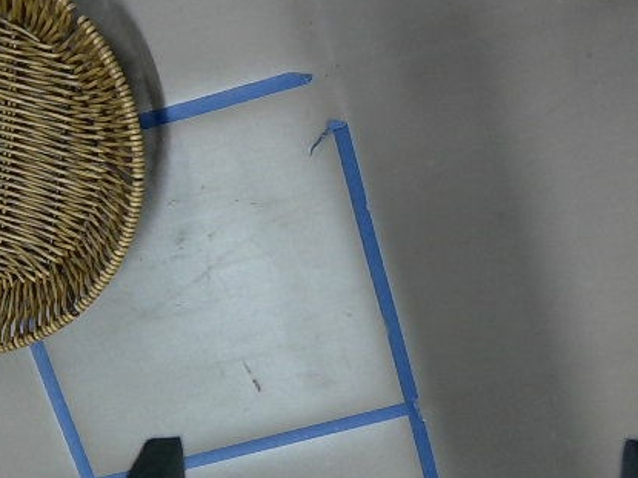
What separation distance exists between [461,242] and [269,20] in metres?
0.186

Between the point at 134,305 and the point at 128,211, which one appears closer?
the point at 128,211

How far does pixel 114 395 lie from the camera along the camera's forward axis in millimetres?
494

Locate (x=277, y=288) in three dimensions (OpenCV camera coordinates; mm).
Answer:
(-28, 33, 474)

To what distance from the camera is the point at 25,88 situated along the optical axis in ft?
1.445

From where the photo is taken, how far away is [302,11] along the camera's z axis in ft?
1.414

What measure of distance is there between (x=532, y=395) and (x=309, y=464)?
16.3 cm

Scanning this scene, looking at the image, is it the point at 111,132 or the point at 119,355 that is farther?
the point at 119,355

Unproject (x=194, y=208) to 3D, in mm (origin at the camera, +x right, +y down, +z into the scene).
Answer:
(-81, -20, 462)

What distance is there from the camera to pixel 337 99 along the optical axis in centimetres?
44.3

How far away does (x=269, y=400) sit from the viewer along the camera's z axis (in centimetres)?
49.4

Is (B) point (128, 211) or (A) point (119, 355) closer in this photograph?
(B) point (128, 211)

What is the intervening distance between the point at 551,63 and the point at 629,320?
18.0 cm

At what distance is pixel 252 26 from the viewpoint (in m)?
0.434

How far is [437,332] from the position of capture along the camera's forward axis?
0.480m

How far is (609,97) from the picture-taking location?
0.440 metres

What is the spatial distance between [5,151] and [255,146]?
15.7 cm

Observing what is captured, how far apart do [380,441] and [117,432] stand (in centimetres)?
18.4

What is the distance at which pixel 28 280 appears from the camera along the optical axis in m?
0.470

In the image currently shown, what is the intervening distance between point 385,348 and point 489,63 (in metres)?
0.198

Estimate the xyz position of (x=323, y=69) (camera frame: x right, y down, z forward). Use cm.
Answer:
(0.3, -10.5, 43.9)
